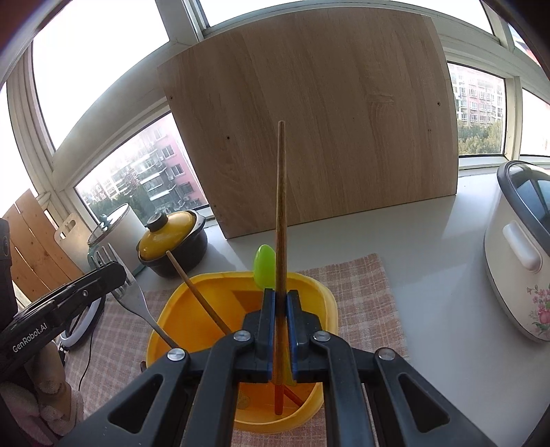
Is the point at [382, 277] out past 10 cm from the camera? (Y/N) Y
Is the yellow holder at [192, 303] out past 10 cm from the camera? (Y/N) Y
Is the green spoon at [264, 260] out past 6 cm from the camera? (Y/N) Y
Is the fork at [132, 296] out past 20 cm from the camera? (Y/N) N
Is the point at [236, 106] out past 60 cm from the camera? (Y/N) N
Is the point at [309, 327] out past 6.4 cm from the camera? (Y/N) Y
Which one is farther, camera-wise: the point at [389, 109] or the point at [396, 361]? point at [389, 109]
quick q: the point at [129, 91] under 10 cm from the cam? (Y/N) N
